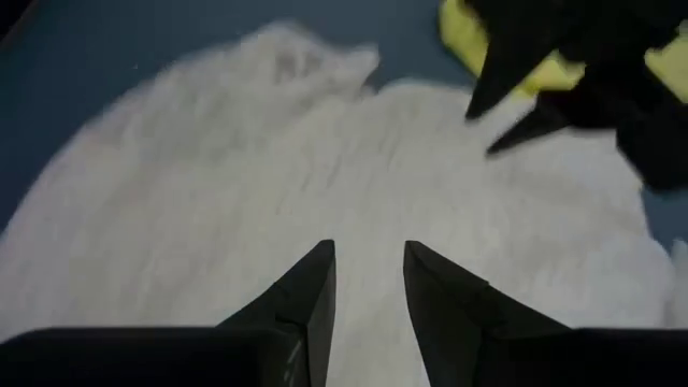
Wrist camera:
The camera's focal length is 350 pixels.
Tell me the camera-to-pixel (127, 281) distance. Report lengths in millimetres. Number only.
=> 242
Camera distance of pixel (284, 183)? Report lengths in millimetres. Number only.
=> 286
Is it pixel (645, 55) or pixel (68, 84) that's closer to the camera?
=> pixel (645, 55)
